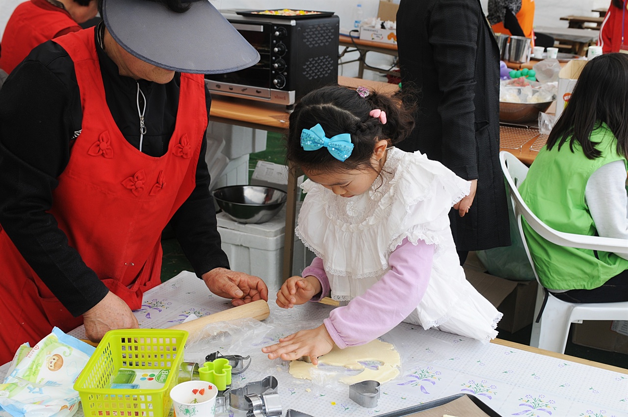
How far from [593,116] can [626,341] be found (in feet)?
3.58

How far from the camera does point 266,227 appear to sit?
280cm

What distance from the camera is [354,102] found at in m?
1.22

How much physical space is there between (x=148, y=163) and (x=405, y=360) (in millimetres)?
693

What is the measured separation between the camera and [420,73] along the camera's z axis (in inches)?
82.4

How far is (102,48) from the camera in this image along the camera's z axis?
3.89 ft

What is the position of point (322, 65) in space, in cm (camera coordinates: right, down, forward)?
(4, -69, 275)

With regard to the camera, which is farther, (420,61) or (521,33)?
(521,33)

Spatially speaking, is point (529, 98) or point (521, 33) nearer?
point (529, 98)

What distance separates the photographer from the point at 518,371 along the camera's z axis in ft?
3.83

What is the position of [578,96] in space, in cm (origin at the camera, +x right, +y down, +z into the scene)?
(97, -41, 209)

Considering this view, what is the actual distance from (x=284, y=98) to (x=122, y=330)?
179 centimetres

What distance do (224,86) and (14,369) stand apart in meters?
2.08

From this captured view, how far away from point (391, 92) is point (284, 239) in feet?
4.40

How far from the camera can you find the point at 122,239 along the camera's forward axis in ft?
4.24

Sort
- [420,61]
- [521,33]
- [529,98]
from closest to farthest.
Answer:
1. [420,61]
2. [529,98]
3. [521,33]

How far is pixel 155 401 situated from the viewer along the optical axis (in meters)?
0.93

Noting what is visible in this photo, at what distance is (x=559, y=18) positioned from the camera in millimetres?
10062

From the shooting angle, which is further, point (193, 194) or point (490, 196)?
point (490, 196)

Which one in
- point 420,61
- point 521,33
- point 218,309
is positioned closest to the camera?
point 218,309

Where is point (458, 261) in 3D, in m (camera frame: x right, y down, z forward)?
(0.35, 0.13, 1.38)

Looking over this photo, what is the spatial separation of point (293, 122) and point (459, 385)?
640mm

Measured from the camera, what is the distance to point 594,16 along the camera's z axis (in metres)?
10.6
